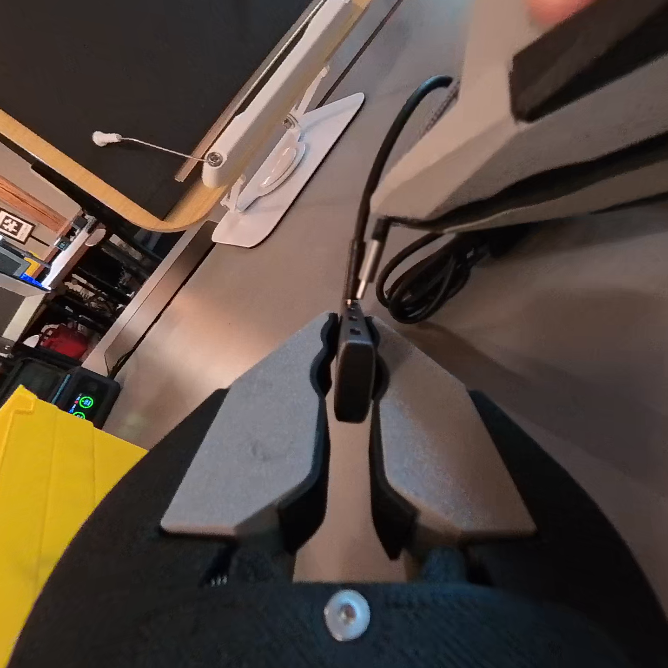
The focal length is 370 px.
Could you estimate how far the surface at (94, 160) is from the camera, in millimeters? 317 mm
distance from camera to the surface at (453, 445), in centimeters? 7.7 cm
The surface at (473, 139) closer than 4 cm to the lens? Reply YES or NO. NO
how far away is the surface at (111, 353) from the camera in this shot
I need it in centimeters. 55.5 cm
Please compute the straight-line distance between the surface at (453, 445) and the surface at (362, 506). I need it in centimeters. 11.0 cm
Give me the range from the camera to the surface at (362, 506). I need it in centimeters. 17.0 cm
